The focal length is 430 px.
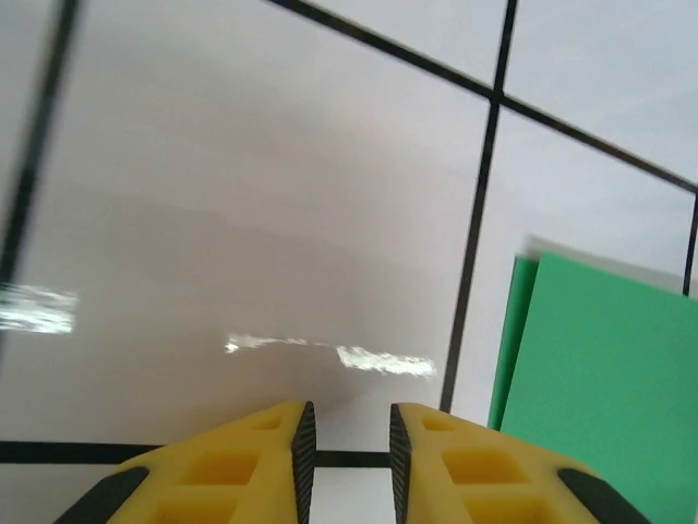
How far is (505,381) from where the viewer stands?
0.122m

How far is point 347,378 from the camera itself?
10.3 cm

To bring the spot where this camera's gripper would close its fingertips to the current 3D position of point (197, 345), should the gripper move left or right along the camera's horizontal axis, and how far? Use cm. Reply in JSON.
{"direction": "left", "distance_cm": 3.2}

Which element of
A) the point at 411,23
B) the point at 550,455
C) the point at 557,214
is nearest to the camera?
the point at 550,455

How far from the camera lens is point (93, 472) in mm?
82

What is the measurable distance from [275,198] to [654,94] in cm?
14.0

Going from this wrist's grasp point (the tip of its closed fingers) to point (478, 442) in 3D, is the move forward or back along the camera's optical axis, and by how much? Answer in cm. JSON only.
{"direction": "back", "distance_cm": 2.2}

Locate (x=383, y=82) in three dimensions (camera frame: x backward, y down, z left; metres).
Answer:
(-0.105, -0.045, -0.009)

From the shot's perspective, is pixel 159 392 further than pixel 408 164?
No

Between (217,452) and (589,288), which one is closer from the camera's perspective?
(217,452)

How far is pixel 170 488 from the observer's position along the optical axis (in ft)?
0.194

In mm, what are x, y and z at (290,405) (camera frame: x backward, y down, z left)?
(-87, 28, 11)

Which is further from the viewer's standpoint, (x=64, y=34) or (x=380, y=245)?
(x=380, y=245)

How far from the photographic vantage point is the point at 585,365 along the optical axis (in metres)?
0.135

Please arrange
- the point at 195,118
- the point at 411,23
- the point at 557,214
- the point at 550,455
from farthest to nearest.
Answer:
the point at 557,214 > the point at 411,23 > the point at 195,118 > the point at 550,455

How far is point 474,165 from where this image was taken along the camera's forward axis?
0.383 feet

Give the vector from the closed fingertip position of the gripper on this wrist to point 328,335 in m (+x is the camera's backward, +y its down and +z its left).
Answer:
(-0.007, -0.018, 0.006)

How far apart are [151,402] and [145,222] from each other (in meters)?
0.036

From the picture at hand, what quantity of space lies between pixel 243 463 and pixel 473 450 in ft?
0.124

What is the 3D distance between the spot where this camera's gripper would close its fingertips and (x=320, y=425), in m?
0.010

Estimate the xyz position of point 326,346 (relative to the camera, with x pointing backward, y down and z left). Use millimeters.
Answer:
(-100, 19, 5)

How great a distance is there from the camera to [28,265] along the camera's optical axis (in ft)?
0.253

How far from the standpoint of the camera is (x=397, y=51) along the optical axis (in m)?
0.107

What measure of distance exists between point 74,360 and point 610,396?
5.98 inches

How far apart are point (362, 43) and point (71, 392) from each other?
98 mm

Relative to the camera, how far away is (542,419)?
0.128 meters

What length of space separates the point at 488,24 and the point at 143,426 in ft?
0.429
